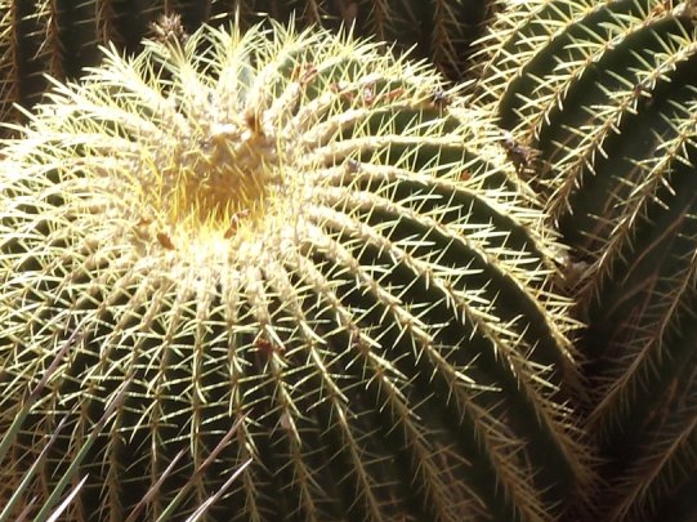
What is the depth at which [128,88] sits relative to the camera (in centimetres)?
234

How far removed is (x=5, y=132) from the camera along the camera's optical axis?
9.65ft

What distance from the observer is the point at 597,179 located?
92.8 inches

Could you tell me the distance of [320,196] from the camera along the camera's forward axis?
2120mm

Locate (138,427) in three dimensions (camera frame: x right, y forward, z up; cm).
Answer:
(-26, 204, -21)

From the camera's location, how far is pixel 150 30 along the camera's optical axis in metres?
2.70

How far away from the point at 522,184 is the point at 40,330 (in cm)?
70

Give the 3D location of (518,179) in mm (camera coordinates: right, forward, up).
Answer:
(239, 2325, 115)

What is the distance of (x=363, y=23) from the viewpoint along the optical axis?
2.68 meters

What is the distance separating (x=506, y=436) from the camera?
220 cm

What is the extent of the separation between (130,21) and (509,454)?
1.01m

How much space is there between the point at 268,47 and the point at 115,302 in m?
0.55

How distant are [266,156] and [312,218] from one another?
4.8 inches

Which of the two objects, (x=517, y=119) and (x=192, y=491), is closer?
(x=192, y=491)

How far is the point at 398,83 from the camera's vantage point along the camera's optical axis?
2343 mm

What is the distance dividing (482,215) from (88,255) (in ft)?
1.78

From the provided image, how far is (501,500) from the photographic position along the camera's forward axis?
7.37 feet

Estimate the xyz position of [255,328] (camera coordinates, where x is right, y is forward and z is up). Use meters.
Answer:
(-0.12, 2.03, -0.08)

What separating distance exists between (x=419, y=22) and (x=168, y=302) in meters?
0.90

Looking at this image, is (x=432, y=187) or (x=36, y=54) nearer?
(x=432, y=187)

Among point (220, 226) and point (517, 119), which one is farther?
point (517, 119)
